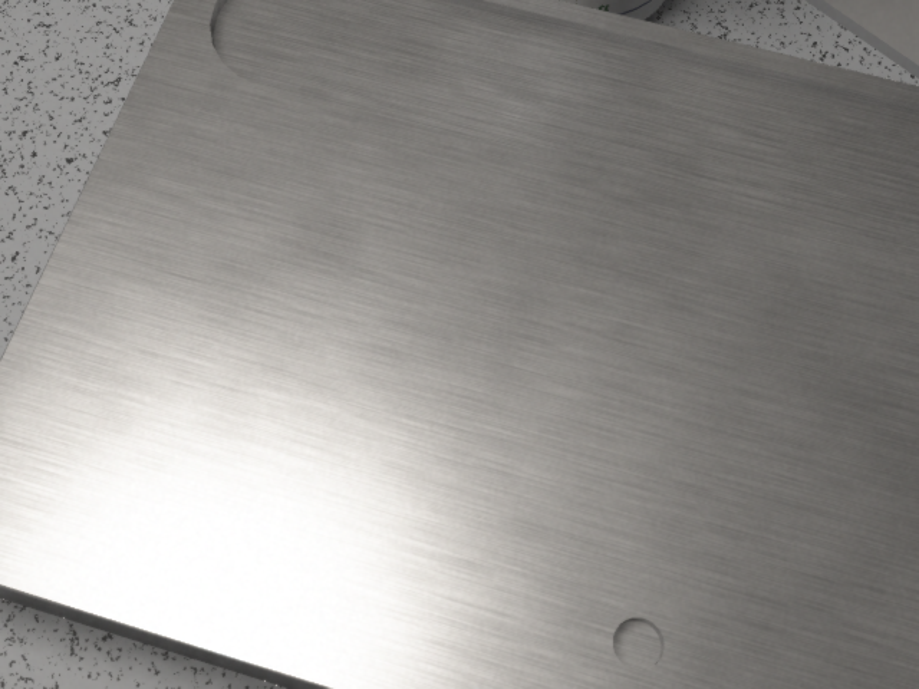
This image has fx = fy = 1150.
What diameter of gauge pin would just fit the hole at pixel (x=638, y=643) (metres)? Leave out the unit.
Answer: 0.010
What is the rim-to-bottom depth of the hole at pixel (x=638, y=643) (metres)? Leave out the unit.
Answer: 0.003
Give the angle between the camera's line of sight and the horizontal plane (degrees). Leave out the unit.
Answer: 68
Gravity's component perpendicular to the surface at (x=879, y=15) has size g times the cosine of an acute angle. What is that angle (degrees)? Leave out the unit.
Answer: 0
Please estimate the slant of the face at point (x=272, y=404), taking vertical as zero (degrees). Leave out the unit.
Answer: 90
